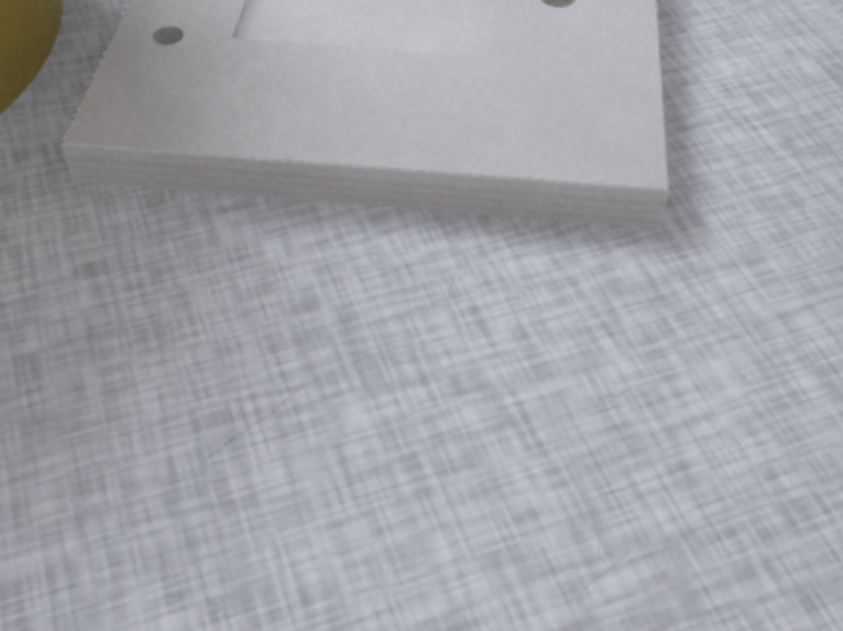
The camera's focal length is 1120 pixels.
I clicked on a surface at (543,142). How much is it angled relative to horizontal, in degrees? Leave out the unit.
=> 0
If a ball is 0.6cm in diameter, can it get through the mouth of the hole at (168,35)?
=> Yep
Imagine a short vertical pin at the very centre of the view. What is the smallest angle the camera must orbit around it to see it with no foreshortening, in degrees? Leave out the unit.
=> 50
